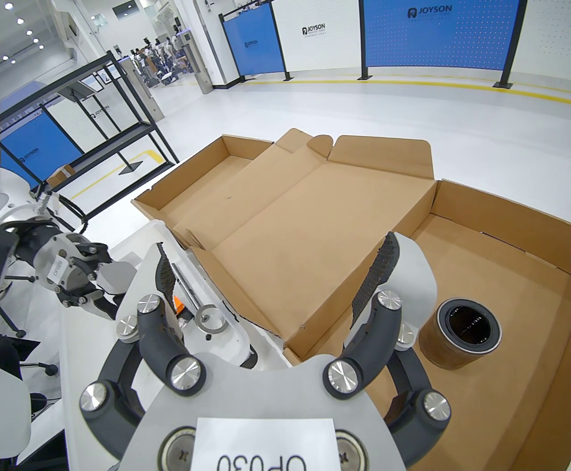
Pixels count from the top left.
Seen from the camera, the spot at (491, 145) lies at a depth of 1.27 m.
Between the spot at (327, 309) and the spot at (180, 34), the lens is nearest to the spot at (327, 309).
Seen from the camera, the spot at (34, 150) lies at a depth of 3.17 m.
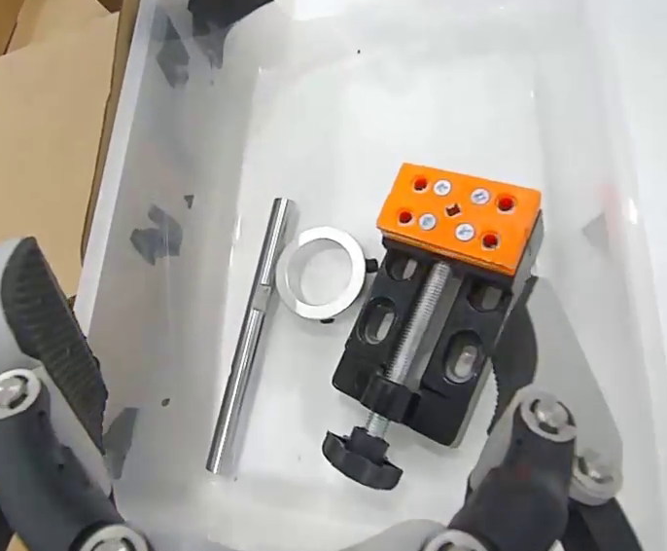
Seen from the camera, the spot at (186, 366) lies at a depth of 0.24 m.
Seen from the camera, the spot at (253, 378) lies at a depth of 0.25 m.
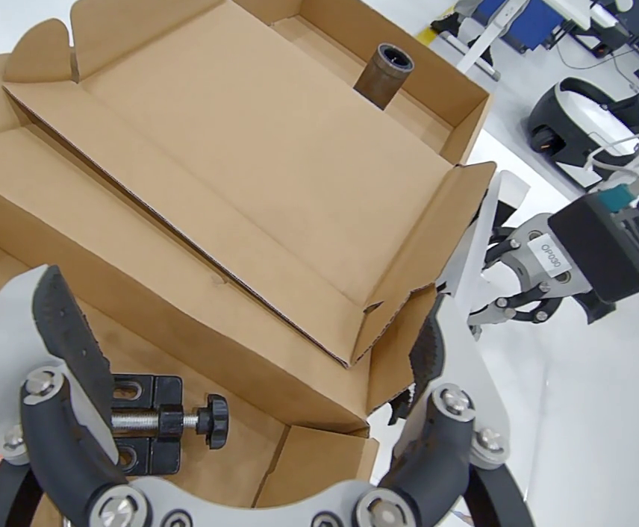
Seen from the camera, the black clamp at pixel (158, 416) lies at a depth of 0.19 m.
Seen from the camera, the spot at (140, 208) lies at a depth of 0.23 m.
